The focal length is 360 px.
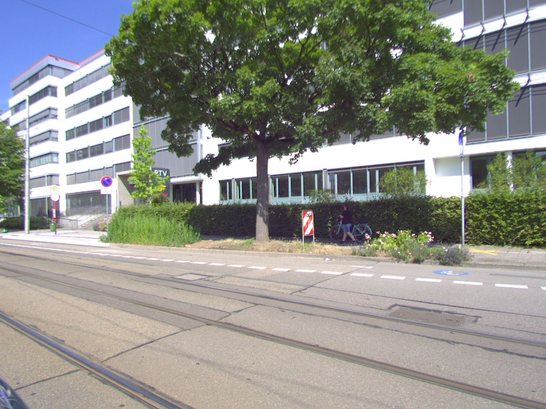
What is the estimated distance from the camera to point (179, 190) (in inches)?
1466

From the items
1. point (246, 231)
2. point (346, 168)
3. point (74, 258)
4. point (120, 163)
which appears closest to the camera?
point (74, 258)

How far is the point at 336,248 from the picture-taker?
38.9 ft

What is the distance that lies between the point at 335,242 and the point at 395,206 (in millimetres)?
2730

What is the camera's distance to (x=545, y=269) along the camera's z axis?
313 inches

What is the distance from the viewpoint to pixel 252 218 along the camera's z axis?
1832 cm

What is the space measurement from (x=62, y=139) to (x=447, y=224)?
54.9 m

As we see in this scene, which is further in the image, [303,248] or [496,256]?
[303,248]

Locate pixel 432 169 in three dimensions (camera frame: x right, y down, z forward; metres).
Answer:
(9.19, -1.97, 20.37)

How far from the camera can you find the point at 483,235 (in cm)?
1176

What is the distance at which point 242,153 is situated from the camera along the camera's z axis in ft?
52.5

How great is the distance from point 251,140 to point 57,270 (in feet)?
26.5

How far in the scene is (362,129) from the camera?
1068 centimetres

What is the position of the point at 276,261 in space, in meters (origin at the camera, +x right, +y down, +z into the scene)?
(0.12, 1.61, 10.34)

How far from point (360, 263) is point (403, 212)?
5.06 m

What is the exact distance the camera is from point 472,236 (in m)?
12.0

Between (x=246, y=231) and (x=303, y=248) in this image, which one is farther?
(x=246, y=231)

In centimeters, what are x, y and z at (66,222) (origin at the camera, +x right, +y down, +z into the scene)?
(-2372, 204, 4142)

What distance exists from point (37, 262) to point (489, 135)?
817 inches

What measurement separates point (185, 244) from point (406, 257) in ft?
29.9

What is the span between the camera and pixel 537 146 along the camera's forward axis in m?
17.6

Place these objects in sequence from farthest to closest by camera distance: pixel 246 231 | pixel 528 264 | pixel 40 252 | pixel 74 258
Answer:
pixel 246 231
pixel 40 252
pixel 74 258
pixel 528 264

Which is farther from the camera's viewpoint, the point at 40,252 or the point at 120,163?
the point at 120,163
